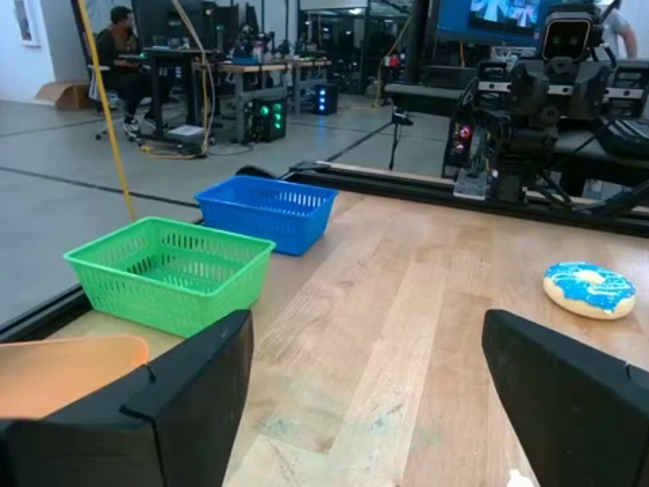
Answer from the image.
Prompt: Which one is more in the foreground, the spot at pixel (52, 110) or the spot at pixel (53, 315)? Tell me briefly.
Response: That would be the spot at pixel (53, 315).

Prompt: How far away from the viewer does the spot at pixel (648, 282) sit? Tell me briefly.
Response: 1.7 ft from the camera.

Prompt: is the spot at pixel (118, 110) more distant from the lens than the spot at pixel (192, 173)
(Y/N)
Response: Y

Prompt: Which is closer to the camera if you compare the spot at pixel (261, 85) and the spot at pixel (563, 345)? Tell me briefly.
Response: That would be the spot at pixel (563, 345).

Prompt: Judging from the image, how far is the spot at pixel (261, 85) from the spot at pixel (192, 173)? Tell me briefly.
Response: Roughly 4.0 ft in a straight line.

